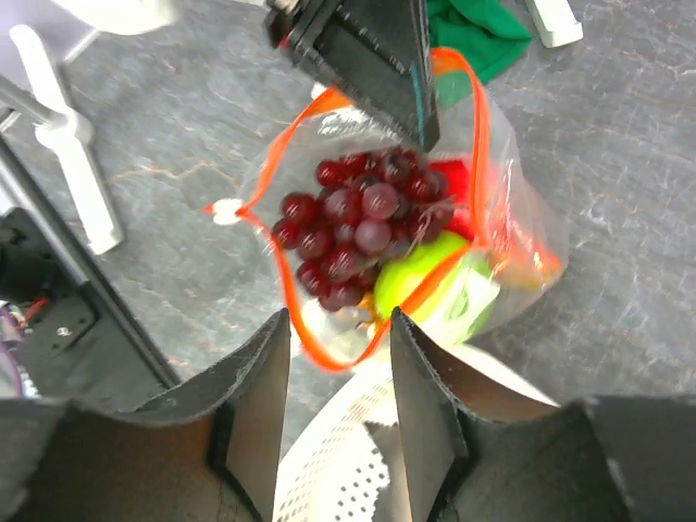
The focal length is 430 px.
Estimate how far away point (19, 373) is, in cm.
47.5
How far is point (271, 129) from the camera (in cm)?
48.8
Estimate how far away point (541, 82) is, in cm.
43.9
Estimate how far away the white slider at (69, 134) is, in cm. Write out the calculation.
Physical size ≈ 5.8 cm
Endpoints: (45, 146), (90, 124)
Size in pixels = √((90 − 45)² + (146 − 124)²) = 50 px
Depth = focal length × physical size / size in pixels = 430 × 5.8 / 50 = 49.9 cm
